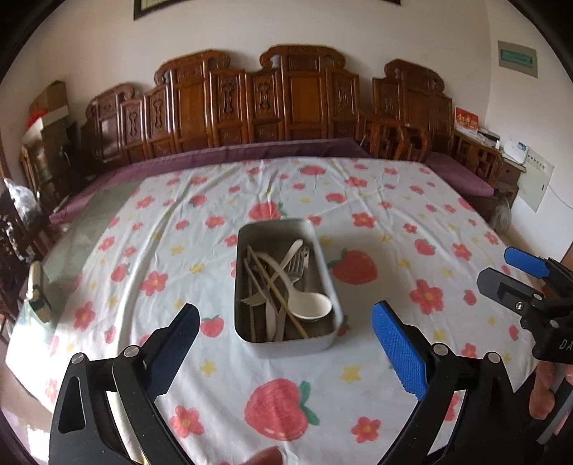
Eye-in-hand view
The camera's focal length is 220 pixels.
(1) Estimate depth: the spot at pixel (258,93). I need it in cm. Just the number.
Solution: 108.4
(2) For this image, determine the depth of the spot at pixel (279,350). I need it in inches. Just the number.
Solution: 8.9
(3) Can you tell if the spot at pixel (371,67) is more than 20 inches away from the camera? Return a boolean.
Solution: True
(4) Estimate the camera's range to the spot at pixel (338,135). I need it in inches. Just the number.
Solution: 48.4
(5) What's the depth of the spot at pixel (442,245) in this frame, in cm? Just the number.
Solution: 38.4
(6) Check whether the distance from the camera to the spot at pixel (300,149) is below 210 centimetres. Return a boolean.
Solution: True
